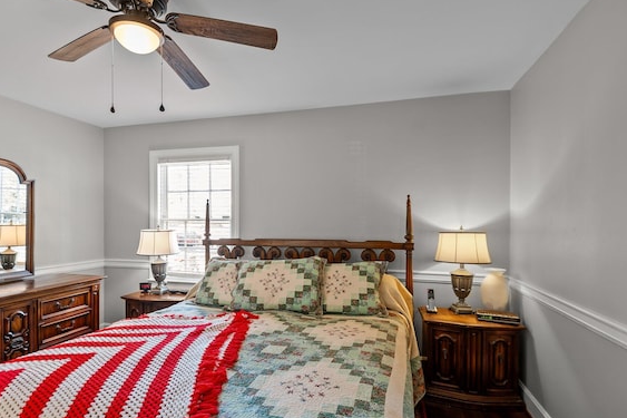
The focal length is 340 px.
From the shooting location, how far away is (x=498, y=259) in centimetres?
293

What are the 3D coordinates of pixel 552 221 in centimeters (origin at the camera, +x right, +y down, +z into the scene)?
(150, 8, 220)

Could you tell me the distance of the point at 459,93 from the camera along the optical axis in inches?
119

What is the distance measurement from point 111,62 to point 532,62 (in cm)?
294

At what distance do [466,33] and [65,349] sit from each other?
2.79 metres

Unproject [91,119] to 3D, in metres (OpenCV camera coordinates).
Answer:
(-2.45, -0.98, 3.67)

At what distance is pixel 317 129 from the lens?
132 inches

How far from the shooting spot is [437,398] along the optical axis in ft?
8.54

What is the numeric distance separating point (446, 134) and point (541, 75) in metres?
0.82

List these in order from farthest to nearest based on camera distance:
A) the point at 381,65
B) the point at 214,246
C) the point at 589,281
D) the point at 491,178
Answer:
the point at 214,246 → the point at 491,178 → the point at 381,65 → the point at 589,281

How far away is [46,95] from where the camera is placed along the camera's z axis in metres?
2.91

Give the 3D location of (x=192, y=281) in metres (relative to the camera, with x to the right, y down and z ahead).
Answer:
(-1.32, 0.79, 3.64)

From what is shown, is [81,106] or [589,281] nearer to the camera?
[589,281]

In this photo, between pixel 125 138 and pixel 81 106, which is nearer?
pixel 81 106

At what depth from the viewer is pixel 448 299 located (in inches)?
118

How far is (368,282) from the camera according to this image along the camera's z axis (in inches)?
102

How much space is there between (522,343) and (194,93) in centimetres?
335

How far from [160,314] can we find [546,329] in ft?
8.45

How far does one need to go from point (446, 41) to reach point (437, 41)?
0.18 feet

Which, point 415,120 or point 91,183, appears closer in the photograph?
point 415,120

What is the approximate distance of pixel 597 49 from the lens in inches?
69.0

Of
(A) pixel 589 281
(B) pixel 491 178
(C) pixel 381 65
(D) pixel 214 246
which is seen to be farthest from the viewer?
(D) pixel 214 246

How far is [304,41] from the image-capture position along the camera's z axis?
2131 mm
